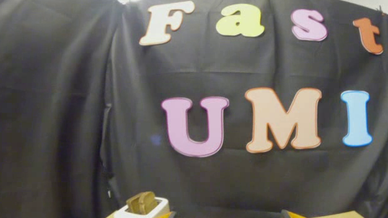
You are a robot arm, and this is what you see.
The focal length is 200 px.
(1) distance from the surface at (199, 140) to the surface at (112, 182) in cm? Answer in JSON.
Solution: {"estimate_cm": 51.6}
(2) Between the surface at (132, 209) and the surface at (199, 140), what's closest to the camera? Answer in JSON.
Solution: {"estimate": "surface at (132, 209)"}
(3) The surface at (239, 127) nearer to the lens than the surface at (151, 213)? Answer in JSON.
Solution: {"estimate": false}
